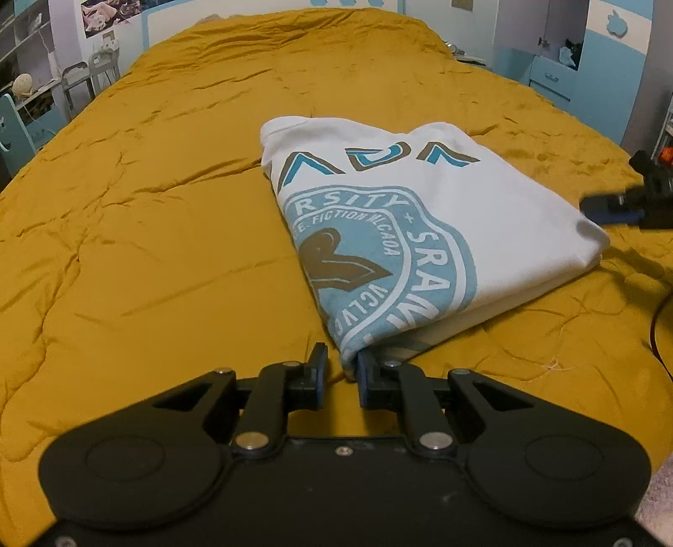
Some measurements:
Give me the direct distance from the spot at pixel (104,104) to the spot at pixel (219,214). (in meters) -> about 0.945 m
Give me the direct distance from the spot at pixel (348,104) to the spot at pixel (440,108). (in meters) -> about 0.168 m
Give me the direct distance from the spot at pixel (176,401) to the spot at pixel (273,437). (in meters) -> about 0.037 m
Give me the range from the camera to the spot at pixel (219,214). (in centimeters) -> about 29.2 cm
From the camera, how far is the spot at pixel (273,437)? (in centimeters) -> about 6.3 cm
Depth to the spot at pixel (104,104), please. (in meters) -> about 0.688 m
